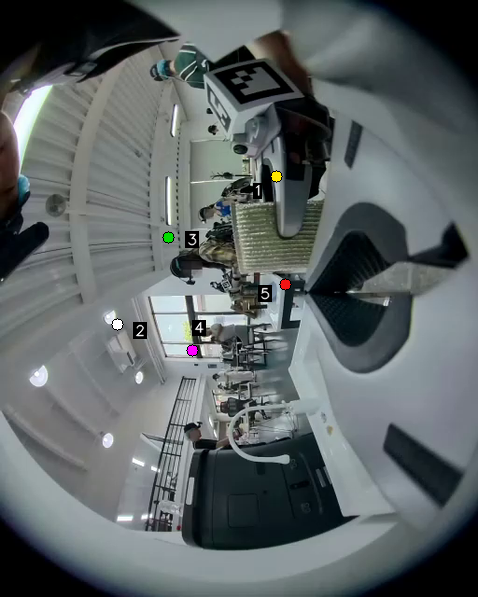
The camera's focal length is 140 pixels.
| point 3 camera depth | 3.66 metres |
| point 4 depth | 6.21 metres |
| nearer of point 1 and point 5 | Point 1 |
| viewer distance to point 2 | 4.06 metres |
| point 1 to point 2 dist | 5.87 metres |
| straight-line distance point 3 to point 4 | 4.92 metres |
